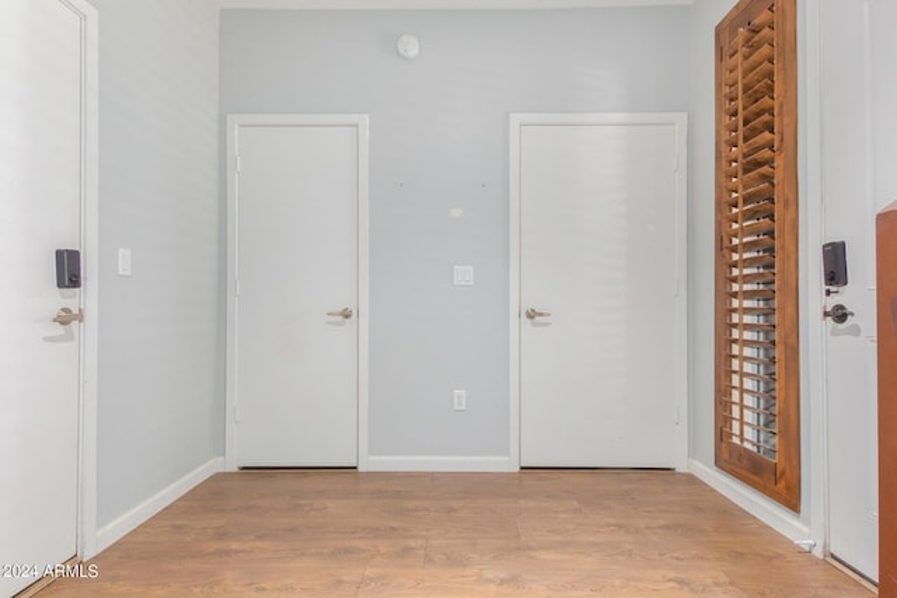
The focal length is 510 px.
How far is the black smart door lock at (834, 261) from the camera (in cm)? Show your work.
Endpoints: (833, 241), (835, 287)
Real span ≈ 16.2 cm
Span in the image = √((835 - 833)² + (287 - 241)²) = 46 px
Distance from the camera = focal length · real span / span in the image = 510 · 16.2 / 46 = 179.6 cm
